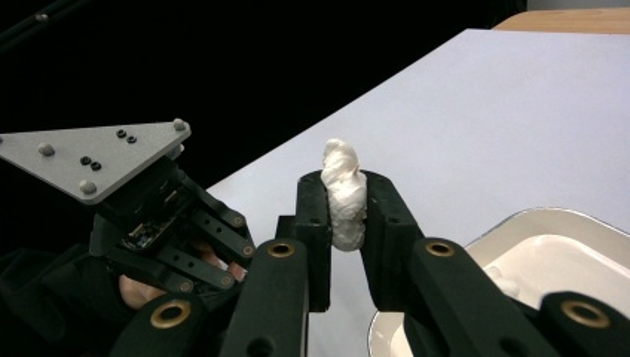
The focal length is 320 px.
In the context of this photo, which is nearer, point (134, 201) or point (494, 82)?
point (134, 201)

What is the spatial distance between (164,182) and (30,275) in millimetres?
185

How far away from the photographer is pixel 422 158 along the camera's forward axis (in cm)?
31.9

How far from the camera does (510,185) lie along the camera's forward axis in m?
0.25

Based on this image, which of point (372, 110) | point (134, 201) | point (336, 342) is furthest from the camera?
point (372, 110)

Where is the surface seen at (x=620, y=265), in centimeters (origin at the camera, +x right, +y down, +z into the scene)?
(16.2, 4.6, 17.0)

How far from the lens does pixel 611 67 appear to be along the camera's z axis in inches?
11.50

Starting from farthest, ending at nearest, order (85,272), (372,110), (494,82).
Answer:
(372,110), (494,82), (85,272)

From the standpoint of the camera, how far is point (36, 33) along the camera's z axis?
2.632 ft

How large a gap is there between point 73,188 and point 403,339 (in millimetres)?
204

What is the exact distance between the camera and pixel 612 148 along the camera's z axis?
9.04 inches

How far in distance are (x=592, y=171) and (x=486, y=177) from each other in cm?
6.6

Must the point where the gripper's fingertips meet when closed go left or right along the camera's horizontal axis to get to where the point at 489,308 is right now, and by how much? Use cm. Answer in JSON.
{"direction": "right", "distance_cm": 2.1}

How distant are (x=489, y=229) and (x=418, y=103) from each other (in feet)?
0.72

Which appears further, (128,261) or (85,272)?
(85,272)

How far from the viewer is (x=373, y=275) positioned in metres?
0.09

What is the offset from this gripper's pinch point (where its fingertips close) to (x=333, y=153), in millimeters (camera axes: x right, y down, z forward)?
(-2, -15, 7)

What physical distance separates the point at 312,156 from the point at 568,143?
0.26m

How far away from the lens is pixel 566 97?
28.9 cm

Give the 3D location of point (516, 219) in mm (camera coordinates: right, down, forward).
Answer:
(127, 26, 202)

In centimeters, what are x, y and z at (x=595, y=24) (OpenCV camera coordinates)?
(33.8, -18.5, 38.7)

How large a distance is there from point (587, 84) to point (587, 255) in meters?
0.19

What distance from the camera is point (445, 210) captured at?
257mm

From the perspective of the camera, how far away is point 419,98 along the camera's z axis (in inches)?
16.18

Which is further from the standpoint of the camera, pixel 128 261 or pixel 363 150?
pixel 363 150

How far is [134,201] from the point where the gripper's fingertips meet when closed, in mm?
142

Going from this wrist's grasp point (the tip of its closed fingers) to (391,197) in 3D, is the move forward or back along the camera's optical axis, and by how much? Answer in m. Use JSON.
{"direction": "back", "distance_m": 0.020}
